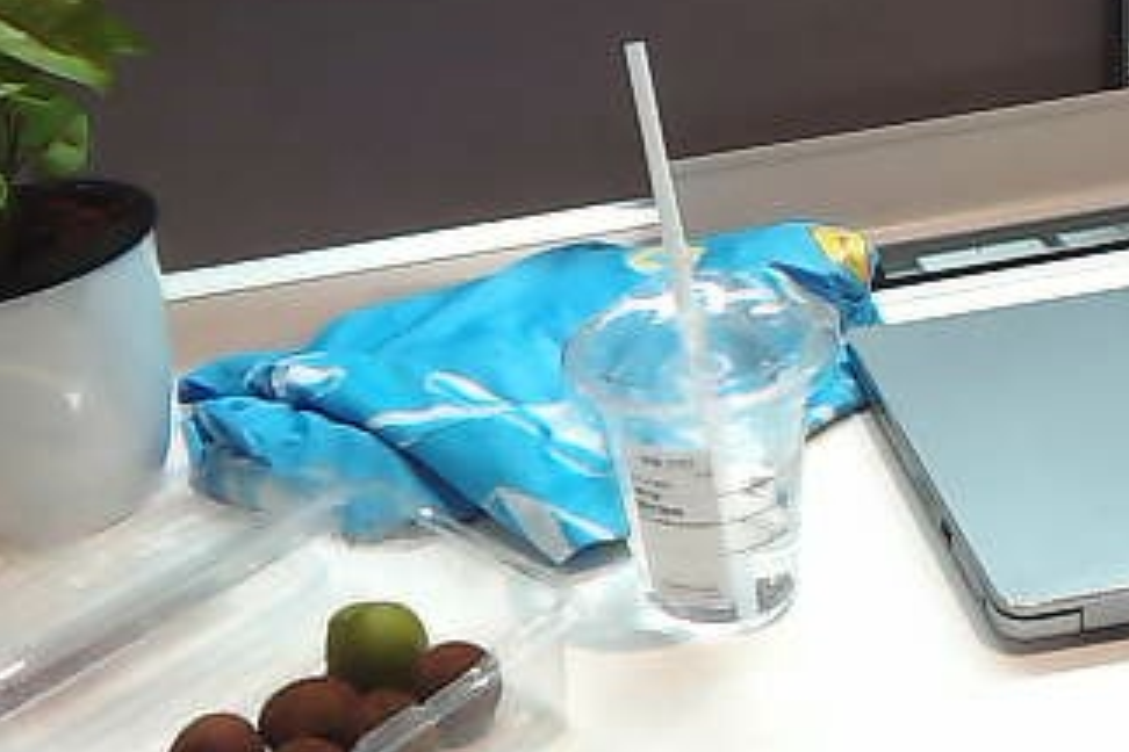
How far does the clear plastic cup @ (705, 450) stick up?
11.3cm
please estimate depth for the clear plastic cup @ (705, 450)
53.0cm
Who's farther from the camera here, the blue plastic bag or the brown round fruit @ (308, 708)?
The blue plastic bag
